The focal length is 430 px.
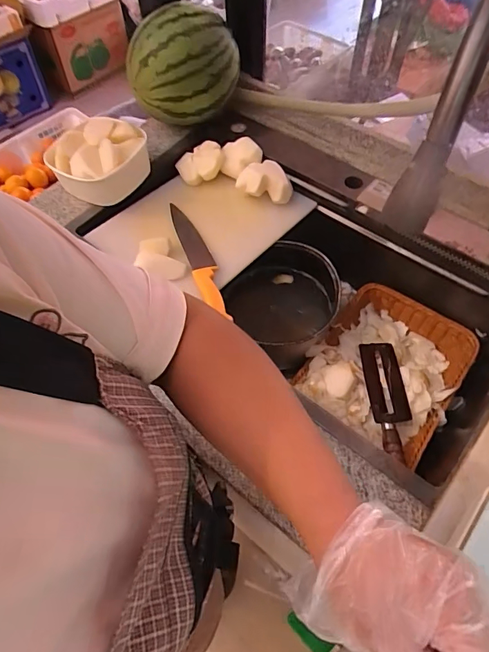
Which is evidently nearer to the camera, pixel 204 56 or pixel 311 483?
pixel 311 483

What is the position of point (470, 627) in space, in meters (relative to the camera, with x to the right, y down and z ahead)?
(0.107, 0.143, 0.206)

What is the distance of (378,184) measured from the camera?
0.835 meters

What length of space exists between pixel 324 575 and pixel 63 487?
0.146m

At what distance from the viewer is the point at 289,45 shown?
174.6cm

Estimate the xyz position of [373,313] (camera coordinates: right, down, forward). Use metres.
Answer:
(0.280, -0.026, 0.945)

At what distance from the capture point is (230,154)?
34.91 inches

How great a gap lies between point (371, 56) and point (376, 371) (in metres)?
1.525

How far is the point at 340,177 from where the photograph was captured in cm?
86.0

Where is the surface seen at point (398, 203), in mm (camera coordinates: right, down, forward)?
(189, -150, 532)

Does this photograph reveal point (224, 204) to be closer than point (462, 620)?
No

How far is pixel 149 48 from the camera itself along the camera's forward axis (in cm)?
74.7

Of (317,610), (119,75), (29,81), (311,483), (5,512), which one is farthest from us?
(119,75)

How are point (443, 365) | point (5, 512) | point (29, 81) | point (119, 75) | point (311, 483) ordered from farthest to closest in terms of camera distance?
1. point (119, 75)
2. point (29, 81)
3. point (443, 365)
4. point (311, 483)
5. point (5, 512)

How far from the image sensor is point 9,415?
213 millimetres

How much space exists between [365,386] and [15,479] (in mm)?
691

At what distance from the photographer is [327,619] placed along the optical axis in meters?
0.230

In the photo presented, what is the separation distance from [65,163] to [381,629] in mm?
786

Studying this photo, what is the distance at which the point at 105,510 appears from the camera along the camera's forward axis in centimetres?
24.4

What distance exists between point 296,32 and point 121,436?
1.919m

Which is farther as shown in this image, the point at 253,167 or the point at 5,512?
the point at 253,167

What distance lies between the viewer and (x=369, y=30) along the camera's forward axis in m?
1.669

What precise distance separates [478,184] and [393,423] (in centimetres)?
43.4
